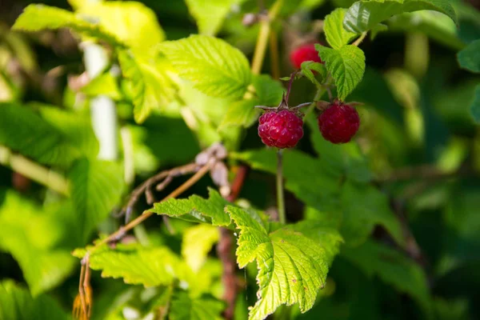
Q: The serrated green leaf seen at x=60, y=21 — depth (millimetres)? A rough figure will do. Return JSON.
A: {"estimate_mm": 335}
Q: The ripe red raspberry seen at x=280, y=129 — depth (millimetres)? A rough figure will do. Return JSON.
A: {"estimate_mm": 281}
Q: Pixel x=274, y=138 — depth (millimetres)? A rough figure will do. Return JSON.
A: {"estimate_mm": 282}
Q: The green stem seen at x=280, y=187 — depth (millimetres)? A rough figure will do. Return JSON.
A: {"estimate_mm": 315}
Q: Pixel x=61, y=154 — depth (millimetres)? A rough figure will do. Return JSON.
A: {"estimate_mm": 358}
